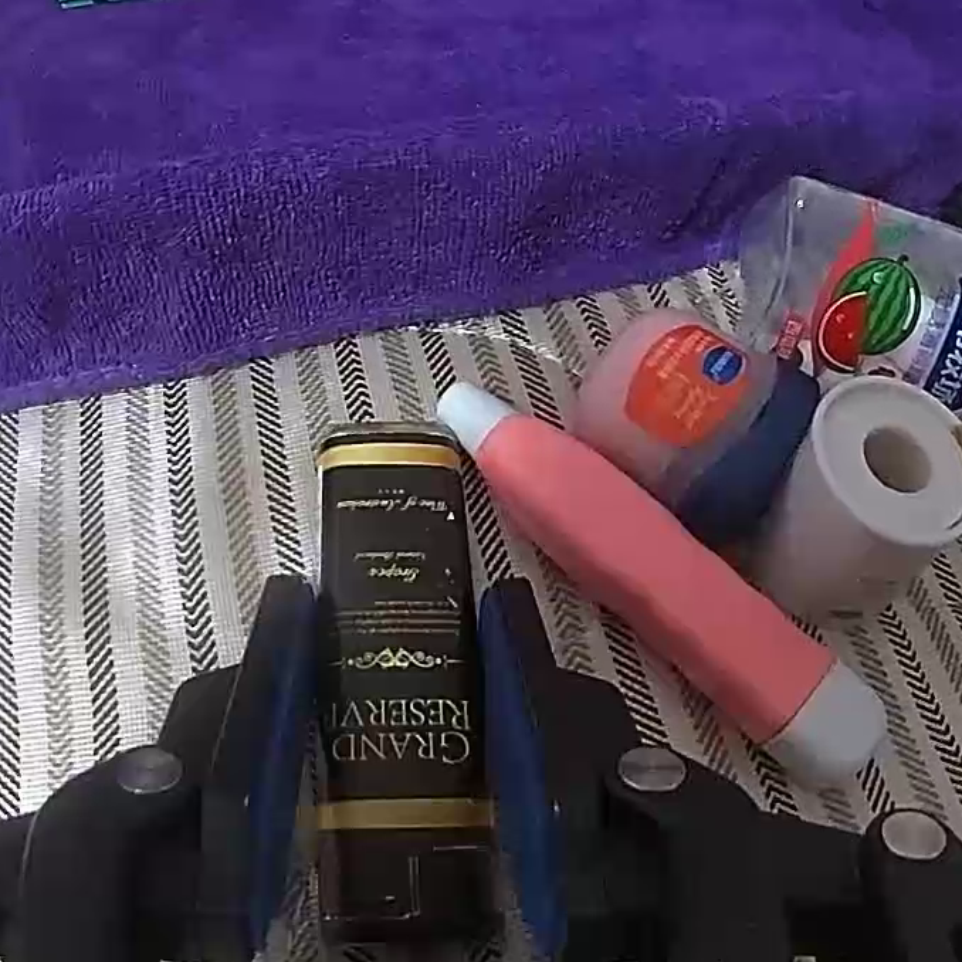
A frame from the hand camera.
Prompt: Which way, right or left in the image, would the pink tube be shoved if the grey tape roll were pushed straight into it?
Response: left

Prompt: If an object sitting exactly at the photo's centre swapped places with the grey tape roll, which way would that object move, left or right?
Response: right

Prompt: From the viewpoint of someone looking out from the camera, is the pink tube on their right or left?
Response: right

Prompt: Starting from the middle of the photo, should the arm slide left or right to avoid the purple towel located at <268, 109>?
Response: right

